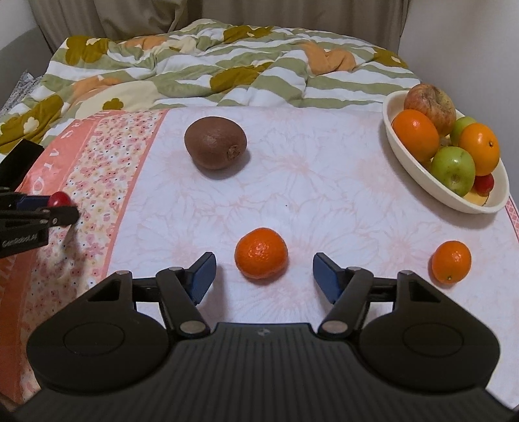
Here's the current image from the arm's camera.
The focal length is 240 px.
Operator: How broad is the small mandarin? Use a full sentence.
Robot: To grasp the small mandarin, the gripper must open about 35 millimetres.
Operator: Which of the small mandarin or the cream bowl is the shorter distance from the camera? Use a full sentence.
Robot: Of the small mandarin and the cream bowl, the shallower in depth is the small mandarin.
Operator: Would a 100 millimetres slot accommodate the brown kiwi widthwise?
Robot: Yep.
